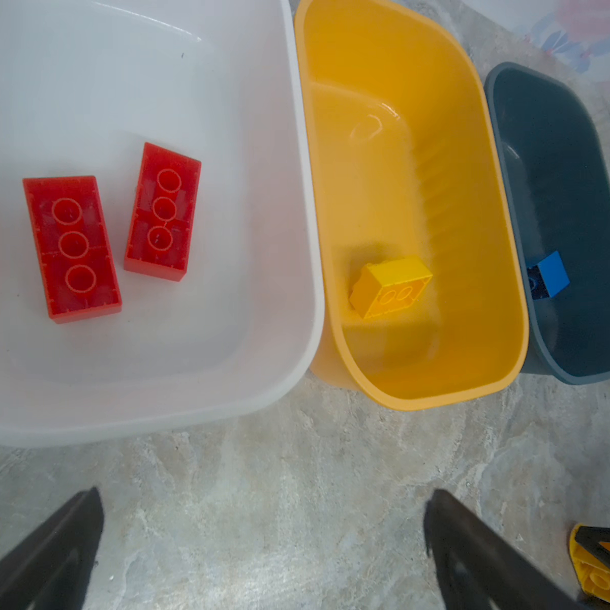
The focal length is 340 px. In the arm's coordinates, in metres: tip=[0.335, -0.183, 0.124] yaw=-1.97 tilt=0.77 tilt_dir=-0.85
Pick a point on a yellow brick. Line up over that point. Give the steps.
Yellow brick: at (390, 284)
Spot straight below the gripper: (182, 450)
Offset right in the picture ≈ 0.124 m
Offset up in the picture ≈ 0.094 m
Picture right, in the arm's axes = (cos(yaw), sin(yaw)) = (cos(-1.97), sin(-1.97)) = (-0.389, -0.921)
Picture up, in the arm's axes = (-sin(yaw), cos(yaw)) = (0.921, -0.389)
Move = offset right × picture right + offset up × picture up = 0.124 × (-0.389, -0.921) + 0.094 × (0.921, -0.389) = (0.038, -0.151) m
Target = tip + move = (0.335, -0.183) + (0.038, -0.151) = (0.373, -0.334) m
Distance to move = √(0.038² + (-0.151)²) = 0.156 m
Lined up before moving (within 0.02 m)? 0.156 ≥ 0.02, so no
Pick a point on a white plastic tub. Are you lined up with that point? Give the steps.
White plastic tub: at (31, 87)
Spot straight below the gripper: (182, 450)
Offset right in the picture ≈ -0.092 m
Offset up in the picture ≈ 0.185 m
Picture right, in the arm's axes = (cos(yaw), sin(yaw)) = (cos(-1.97), sin(-1.97)) = (-0.389, -0.921)
Picture up, in the arm's axes = (-sin(yaw), cos(yaw)) = (0.921, -0.389)
Move = offset right × picture right + offset up × picture up = -0.092 × (-0.389, -0.921) + 0.185 × (0.921, -0.389) = (0.206, 0.013) m
Target = tip + move = (0.335, -0.183) + (0.206, 0.013) = (0.541, -0.170) m
Distance to move = √(0.206² + 0.013²) = 0.206 m
Lined up (within 0.02 m)? 0.206 ≥ 0.02, so no
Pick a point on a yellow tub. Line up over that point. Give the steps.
Yellow tub: at (404, 157)
Spot straight below the gripper: (182, 450)
Offset right in the picture ≈ 0.182 m
Offset up in the picture ≈ 0.217 m
Picture right, in the arm's axes = (cos(yaw), sin(yaw)) = (cos(-1.97), sin(-1.97)) = (-0.389, -0.921)
Picture up, in the arm's axes = (-sin(yaw), cos(yaw)) = (0.921, -0.389)
Move = offset right × picture right + offset up × picture up = 0.182 × (-0.389, -0.921) + 0.217 × (0.921, -0.389) = (0.129, -0.252) m
Target = tip + move = (0.335, -0.183) + (0.129, -0.252) = (0.464, -0.435) m
Distance to move = √(0.129² + (-0.252)²) = 0.283 m
Lined up before moving (within 0.02 m)? 0.283 ≥ 0.02, so no
